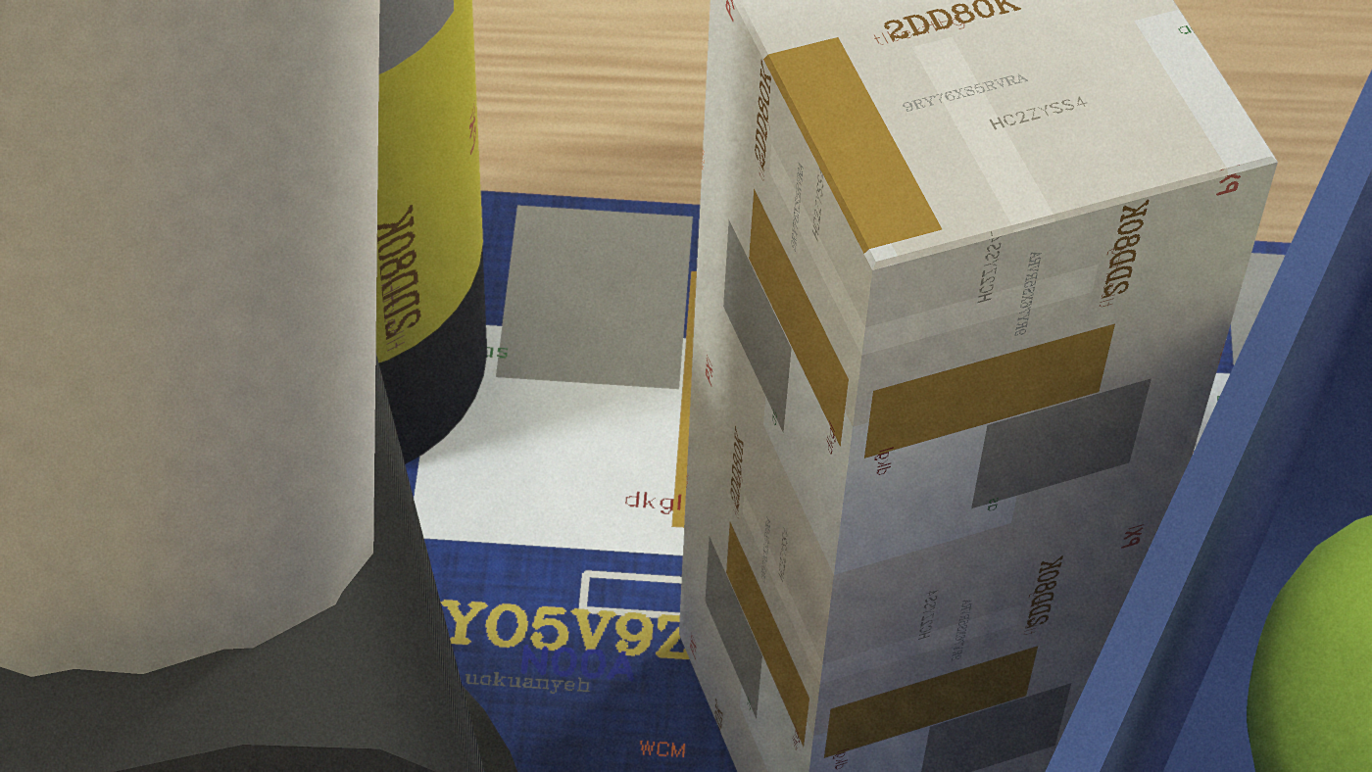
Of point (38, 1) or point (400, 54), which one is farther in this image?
point (400, 54)

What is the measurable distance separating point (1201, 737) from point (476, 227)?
18.9 centimetres

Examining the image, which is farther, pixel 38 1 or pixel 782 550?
pixel 782 550

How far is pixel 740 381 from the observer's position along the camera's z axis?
0.506 m

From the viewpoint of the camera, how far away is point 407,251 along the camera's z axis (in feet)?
1.914

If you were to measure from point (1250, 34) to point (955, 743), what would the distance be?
0.262m

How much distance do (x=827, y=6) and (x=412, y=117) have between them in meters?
0.133

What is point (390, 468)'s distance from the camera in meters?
0.473

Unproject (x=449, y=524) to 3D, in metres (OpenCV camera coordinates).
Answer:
(-0.052, 0.031, 0.629)

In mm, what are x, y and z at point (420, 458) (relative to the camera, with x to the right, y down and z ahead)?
(-60, 16, 640)

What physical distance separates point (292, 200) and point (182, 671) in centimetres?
9.3

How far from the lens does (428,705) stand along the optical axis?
0.440 m

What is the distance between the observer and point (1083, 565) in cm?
50.8

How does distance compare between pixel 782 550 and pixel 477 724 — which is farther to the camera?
pixel 477 724

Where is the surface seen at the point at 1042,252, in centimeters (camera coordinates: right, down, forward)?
(5.3, -2.0, 42.7)

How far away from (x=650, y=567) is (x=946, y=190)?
8.53 inches

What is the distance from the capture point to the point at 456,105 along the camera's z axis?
570 millimetres

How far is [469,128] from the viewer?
585 mm

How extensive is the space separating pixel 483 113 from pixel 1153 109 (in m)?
0.299

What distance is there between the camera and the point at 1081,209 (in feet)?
1.387

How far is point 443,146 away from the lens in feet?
1.876

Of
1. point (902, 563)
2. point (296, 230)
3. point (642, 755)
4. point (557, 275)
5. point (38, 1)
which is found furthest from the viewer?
point (557, 275)

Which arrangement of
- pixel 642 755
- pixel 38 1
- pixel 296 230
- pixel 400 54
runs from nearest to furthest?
pixel 38 1
pixel 296 230
pixel 400 54
pixel 642 755
